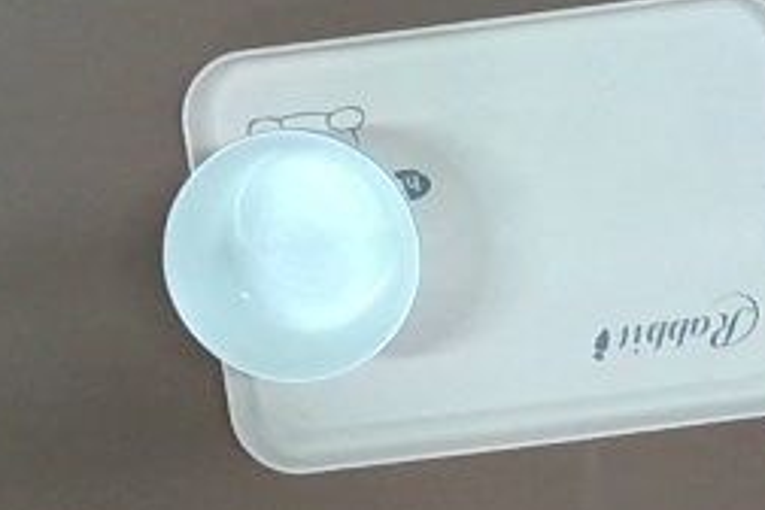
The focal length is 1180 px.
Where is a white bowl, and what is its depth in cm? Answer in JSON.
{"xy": [292, 265], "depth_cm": 58.4}
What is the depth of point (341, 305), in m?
0.585
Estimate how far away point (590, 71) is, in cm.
58.8
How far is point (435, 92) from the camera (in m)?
0.589
